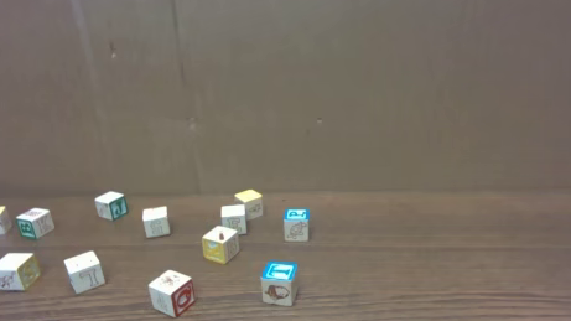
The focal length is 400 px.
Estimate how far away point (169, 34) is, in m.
0.557
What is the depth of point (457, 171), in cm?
61.2
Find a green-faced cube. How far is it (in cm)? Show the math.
Position in the image: (110, 202)
Opposite edges: (98, 213), (125, 199)
Size in the image = √((125 - 98)² + (213 - 199)²) = 30 px
True size ≈ 4.3 cm
Distance = focal length × true size / size in the image = 400 × 4.3 / 30 = 57.3 cm
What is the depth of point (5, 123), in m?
0.641
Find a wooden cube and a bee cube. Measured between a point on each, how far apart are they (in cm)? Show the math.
Wooden cube: at (171, 289), depth ≈ 37.7 cm
Bee cube: at (278, 278), depth ≈ 38.4 cm
Offset across the image ≈ 10.0 cm
Depth offset = 38.4 - 37.7 = 0.7 cm
Straight-line distance = √(offset across the image² + depth offset²) = √(10.0² + 0.7²) = 10.0 cm
